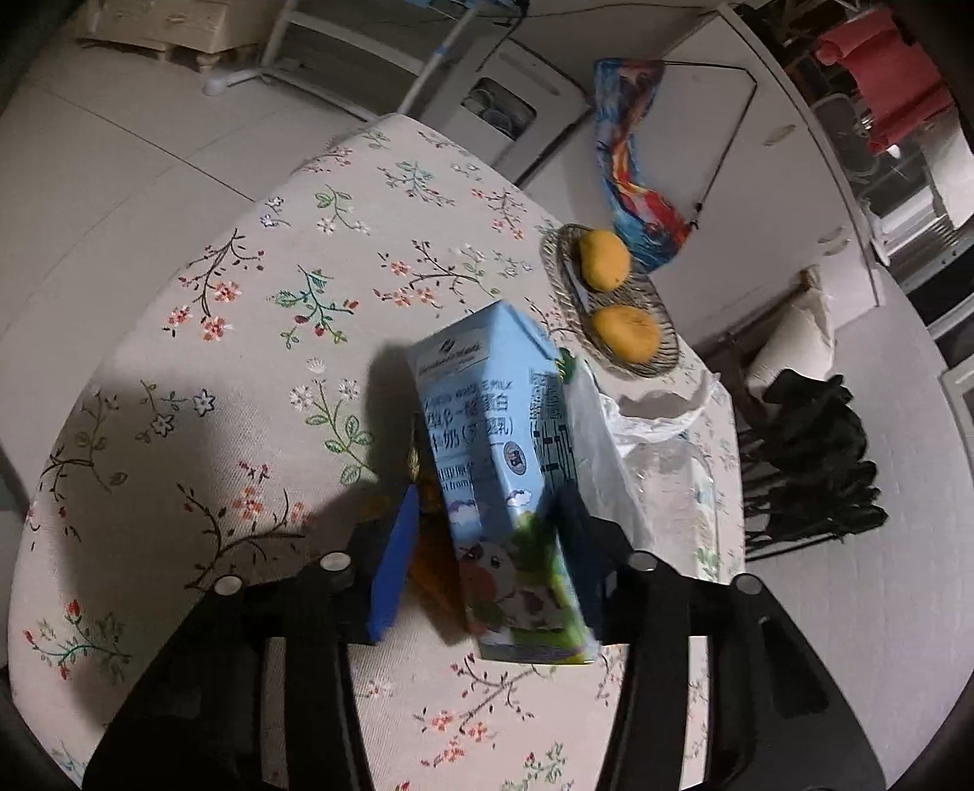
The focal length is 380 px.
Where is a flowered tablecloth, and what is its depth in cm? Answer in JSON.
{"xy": [244, 378], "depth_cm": 11.7}
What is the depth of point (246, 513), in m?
0.102
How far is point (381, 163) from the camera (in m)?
0.201
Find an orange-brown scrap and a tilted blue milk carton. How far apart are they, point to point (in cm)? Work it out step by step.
Orange-brown scrap: pixel (430, 566), depth: about 12.5 cm
Tilted blue milk carton: pixel (487, 426), depth: about 10.4 cm
Gap in the image plane: about 5.7 cm
Depth gap = 12.5 - 10.4 = 2.1 cm
Distance = sqrt(gap in the image plane^2 + depth gap^2) = sqrt(5.7^2 + 2.1^2) = 6.1 cm
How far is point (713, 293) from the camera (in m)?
1.090
